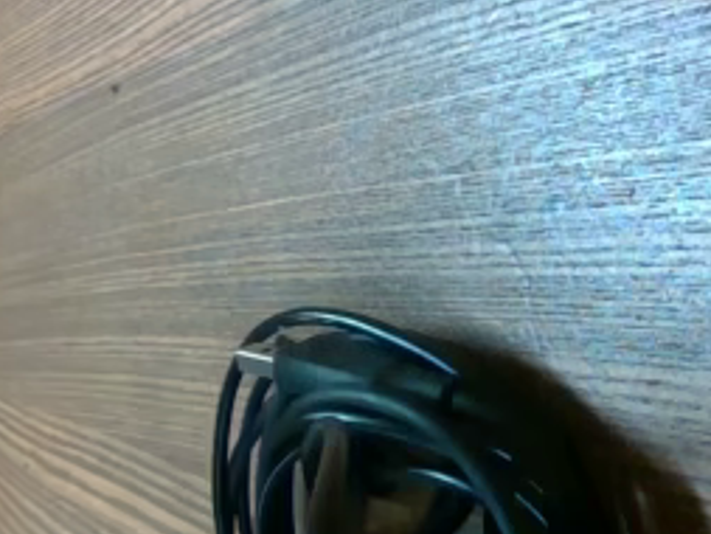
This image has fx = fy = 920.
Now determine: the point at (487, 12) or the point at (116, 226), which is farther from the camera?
point at (116, 226)
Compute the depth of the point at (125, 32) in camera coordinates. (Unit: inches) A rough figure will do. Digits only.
11
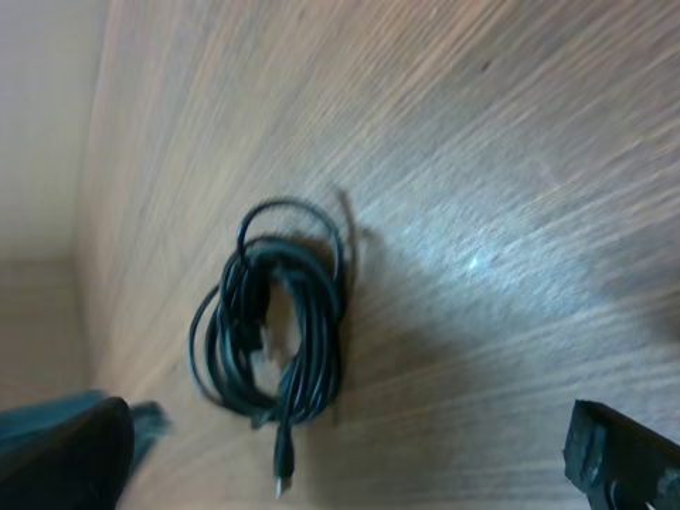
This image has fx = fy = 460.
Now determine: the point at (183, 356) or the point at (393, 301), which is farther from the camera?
point at (183, 356)
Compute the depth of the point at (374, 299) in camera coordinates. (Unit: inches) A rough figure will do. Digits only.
7
